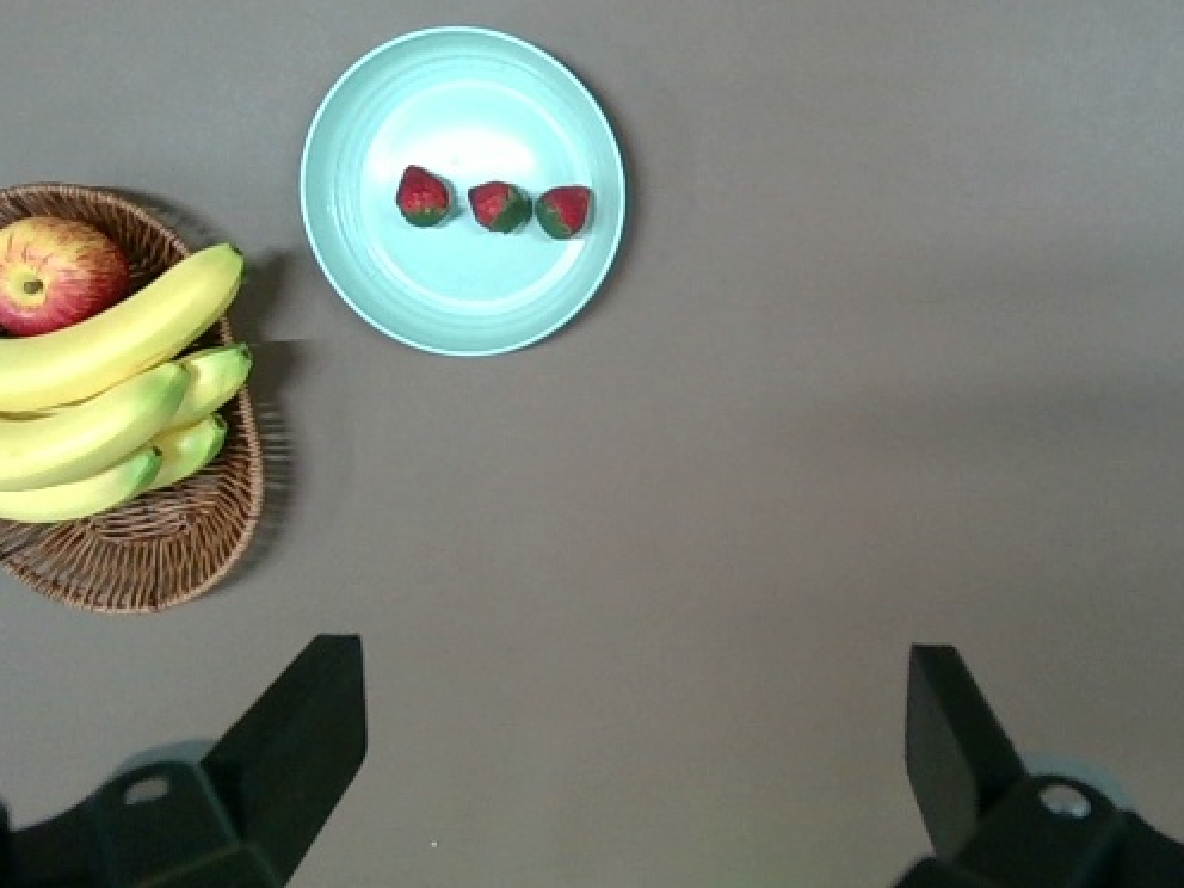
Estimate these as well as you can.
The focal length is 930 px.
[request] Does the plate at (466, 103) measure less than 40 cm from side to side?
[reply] Yes.
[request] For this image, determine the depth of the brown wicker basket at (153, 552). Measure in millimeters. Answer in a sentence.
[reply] From where the picture was taken, the brown wicker basket at (153, 552) is about 618 mm away.
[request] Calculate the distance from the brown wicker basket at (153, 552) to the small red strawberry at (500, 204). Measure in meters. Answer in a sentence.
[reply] The brown wicker basket at (153, 552) and the small red strawberry at (500, 204) sit about 0.340 m from each other.
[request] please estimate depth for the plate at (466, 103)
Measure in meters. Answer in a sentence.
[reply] In this image, the depth of the plate at (466, 103) is roughly 0.569 m.
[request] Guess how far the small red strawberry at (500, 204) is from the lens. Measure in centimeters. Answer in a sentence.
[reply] From the viewpoint of this photo, the small red strawberry at (500, 204) is 55.4 cm away.
